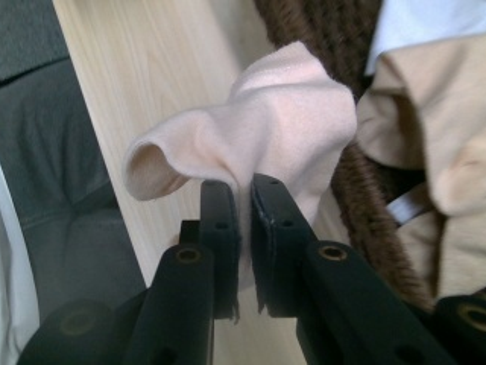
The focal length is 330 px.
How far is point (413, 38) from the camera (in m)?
0.235
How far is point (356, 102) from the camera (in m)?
0.251
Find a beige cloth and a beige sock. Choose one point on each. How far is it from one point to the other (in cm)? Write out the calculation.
Beige cloth: at (277, 133), depth ≈ 13.1 cm
Beige sock: at (444, 110), depth ≈ 19.7 cm
Gap in the image plane ≈ 11.7 cm
Depth gap = 19.7 - 13.1 = 6.6 cm
Distance = √(gap in the image plane² + depth gap²) = √(11.7² + 6.6²) = 13.4 cm
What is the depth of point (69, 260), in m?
0.399
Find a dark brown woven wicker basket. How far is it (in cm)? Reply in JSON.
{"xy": [330, 25], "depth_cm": 25.6}
